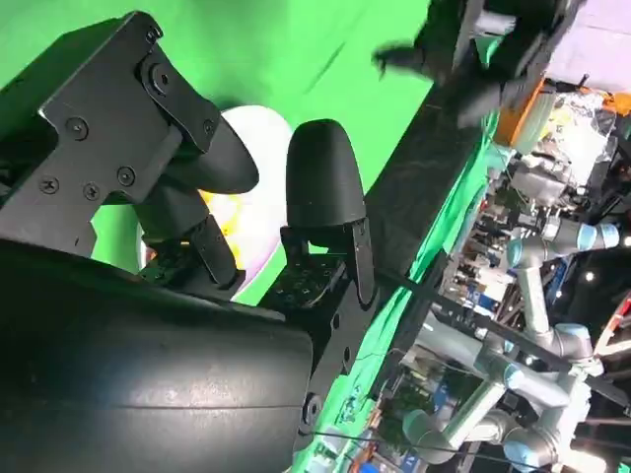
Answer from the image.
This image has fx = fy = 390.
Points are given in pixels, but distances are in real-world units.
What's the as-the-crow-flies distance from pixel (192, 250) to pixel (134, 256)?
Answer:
Looks like 15.5 cm.
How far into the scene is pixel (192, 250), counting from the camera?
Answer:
Around 13.6 cm.
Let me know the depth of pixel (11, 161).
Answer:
Approximately 7.1 cm.
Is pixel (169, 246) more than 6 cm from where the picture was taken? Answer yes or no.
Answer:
yes
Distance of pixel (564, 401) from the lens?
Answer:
It's about 97.9 cm away.
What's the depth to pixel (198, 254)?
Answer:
13.6 cm from the camera.
